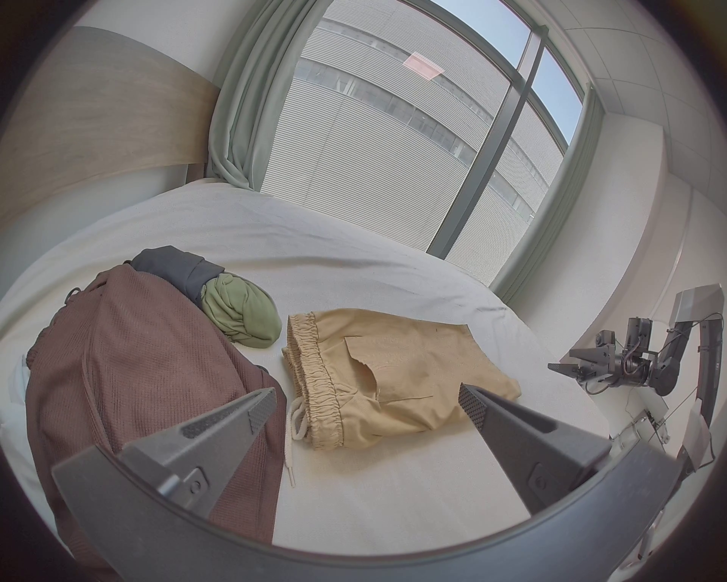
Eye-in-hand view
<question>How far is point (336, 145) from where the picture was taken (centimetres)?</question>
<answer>95.0</answer>
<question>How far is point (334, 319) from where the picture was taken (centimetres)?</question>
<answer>26.9</answer>
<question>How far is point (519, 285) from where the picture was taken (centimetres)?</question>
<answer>159.8</answer>
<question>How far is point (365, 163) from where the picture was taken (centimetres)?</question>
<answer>105.0</answer>
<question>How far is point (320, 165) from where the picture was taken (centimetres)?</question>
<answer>99.3</answer>
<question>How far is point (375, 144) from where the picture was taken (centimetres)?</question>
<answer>99.4</answer>
